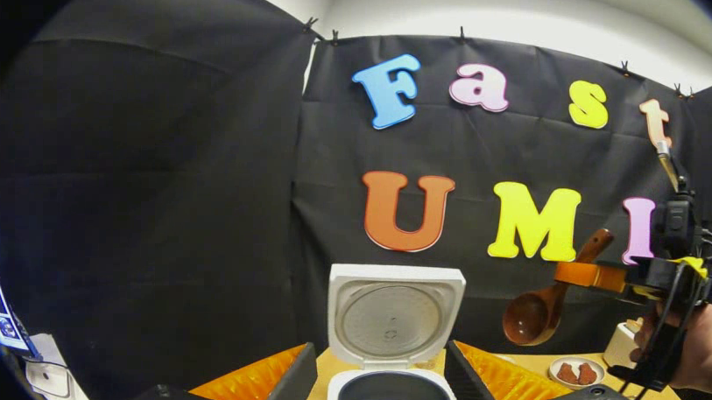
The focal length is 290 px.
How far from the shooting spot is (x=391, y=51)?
3.156 feet

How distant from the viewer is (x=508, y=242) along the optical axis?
82.3cm

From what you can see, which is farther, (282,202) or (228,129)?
(282,202)

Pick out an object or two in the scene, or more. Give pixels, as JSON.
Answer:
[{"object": "wooden spoon", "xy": [533, 317]}]

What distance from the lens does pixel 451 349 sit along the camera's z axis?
12.1 cm

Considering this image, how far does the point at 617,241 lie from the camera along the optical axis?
2.101 ft

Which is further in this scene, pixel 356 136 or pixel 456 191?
pixel 356 136

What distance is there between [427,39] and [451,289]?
1042mm

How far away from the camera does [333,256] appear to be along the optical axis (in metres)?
0.98

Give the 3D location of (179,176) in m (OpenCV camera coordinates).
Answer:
(-0.484, -0.086, 0.654)

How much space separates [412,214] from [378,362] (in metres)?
0.58

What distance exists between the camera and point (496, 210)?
84.8 cm

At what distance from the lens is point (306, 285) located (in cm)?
101.0

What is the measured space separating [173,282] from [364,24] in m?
1.33

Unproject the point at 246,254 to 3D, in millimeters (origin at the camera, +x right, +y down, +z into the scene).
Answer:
(-359, 189, 841)

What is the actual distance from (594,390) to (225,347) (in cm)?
98.0

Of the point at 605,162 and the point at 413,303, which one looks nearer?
the point at 413,303

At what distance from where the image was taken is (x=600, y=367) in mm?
428
